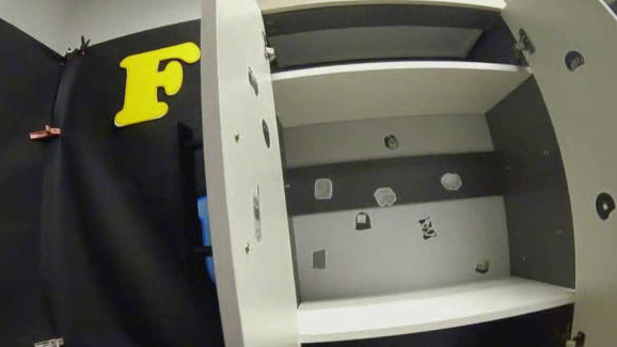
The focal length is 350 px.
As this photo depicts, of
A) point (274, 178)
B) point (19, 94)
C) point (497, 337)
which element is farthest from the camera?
point (19, 94)

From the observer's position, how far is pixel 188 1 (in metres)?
1.13

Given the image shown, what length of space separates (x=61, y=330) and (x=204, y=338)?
43.0cm

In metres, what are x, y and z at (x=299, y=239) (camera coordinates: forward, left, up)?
(0.735, 0.019, -0.164)

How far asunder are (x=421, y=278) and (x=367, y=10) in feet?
2.13

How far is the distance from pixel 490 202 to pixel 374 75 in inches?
17.32

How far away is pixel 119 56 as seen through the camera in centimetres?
103.7

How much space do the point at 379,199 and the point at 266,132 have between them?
1.331 feet

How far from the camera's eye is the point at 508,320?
2.071 feet

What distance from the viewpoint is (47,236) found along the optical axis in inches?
29.79

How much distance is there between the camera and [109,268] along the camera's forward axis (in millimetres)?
813

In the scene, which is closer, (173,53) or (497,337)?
(497,337)

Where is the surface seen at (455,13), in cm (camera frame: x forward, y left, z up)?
(58.8, -30.1, 39.0)

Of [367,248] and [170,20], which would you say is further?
[170,20]

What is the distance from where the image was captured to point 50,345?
2.011 ft

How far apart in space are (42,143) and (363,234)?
100.3 cm

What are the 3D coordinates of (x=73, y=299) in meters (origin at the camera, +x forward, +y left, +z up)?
(0.729, 0.663, -0.370)

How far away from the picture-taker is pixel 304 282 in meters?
0.71

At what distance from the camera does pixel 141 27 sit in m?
1.09

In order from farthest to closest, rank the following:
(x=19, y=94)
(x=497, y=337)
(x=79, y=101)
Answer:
(x=79, y=101), (x=19, y=94), (x=497, y=337)

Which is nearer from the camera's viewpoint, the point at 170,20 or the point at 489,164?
the point at 489,164

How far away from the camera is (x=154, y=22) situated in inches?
43.29

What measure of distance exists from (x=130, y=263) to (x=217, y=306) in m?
0.29
